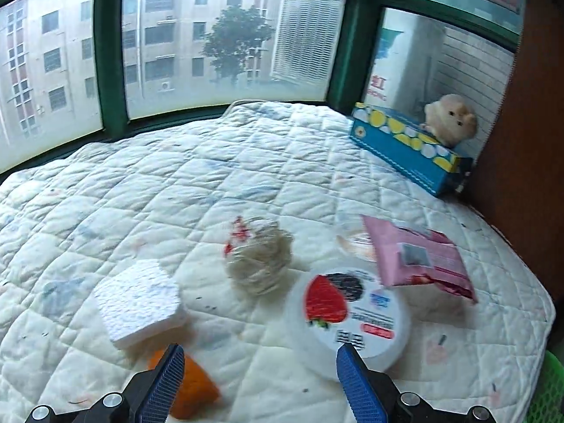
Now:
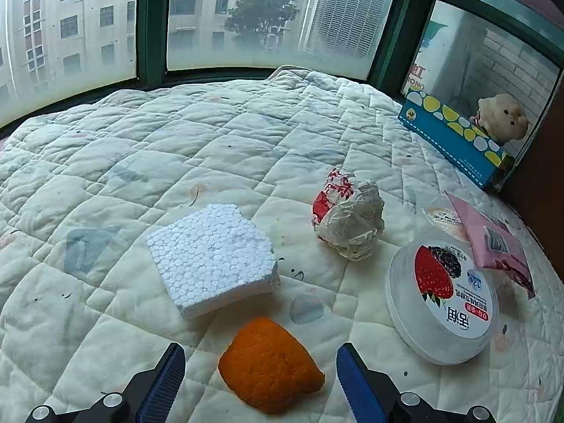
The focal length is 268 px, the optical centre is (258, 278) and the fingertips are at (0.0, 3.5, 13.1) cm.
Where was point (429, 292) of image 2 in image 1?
[317, 318]
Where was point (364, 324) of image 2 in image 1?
[267, 348]
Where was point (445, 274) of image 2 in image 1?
[340, 299]
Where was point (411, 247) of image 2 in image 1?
[310, 277]
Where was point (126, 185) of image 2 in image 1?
[87, 243]
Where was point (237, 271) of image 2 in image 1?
[151, 313]
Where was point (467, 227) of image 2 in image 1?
[380, 247]
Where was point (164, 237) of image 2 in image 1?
[105, 289]
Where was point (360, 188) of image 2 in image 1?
[258, 231]
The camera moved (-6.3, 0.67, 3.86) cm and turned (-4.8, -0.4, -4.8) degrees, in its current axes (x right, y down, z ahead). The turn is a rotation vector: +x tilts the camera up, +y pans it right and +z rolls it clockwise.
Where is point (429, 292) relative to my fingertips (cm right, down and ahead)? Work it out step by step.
Same point in image 1: (317, 318)
Lens distortion: too large to triangulate
Depth by eye ~ 13.6 cm
Right of the camera ~ 10.1 cm
Down from the camera ~ 0.8 cm
Offset = (right, down, depth) - fingertips = (10.1, 0.8, 13.6) - (0.0, 3.5, 13.1) = (10.1, -2.7, 0.5) cm
Between the fingers? no
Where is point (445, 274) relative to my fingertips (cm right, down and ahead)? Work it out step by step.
Same point in image 1: (340, 299)
Lens distortion: too large to triangulate
Depth by eye ~ 14.3 cm
Right of the camera ~ 12.1 cm
Down from the camera ~ -0.3 cm
Offset = (right, down, depth) - fingertips = (12.1, -0.3, 14.3) - (0.0, 3.5, 13.1) = (12.1, -3.8, 1.2) cm
Between the fingers? no
